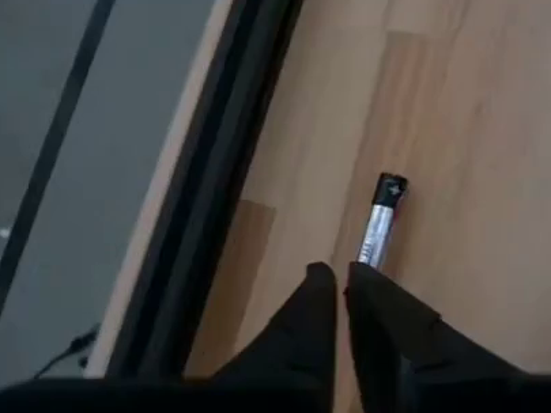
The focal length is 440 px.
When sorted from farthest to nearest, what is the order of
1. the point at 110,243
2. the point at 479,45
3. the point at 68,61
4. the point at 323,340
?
the point at 68,61, the point at 110,243, the point at 479,45, the point at 323,340

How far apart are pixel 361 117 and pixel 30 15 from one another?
1.72 m

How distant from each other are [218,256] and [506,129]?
112 millimetres

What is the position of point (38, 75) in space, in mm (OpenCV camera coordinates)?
(-768, -426, 1453)

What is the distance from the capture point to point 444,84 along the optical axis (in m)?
0.15

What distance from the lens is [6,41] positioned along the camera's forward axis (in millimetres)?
1533

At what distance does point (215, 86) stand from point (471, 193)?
0.323 feet

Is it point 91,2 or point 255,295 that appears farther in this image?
point 91,2

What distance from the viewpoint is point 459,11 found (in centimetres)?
15.8

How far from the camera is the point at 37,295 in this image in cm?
130.0

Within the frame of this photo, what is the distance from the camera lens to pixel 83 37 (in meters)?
1.43

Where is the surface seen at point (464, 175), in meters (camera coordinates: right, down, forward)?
(0.064, -0.010, 0.146)

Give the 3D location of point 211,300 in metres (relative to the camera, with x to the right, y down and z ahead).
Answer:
(-0.024, 0.036, 0.167)

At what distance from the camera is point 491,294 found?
13.6cm

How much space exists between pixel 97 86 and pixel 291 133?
1.37 m

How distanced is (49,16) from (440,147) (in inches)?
66.03

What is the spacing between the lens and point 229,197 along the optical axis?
0.545ft

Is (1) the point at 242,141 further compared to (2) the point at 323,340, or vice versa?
(1) the point at 242,141

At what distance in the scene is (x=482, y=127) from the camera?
14.8cm

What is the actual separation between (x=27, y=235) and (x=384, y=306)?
149.7cm

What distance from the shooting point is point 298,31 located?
17.9 centimetres

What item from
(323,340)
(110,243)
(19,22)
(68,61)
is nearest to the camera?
(323,340)
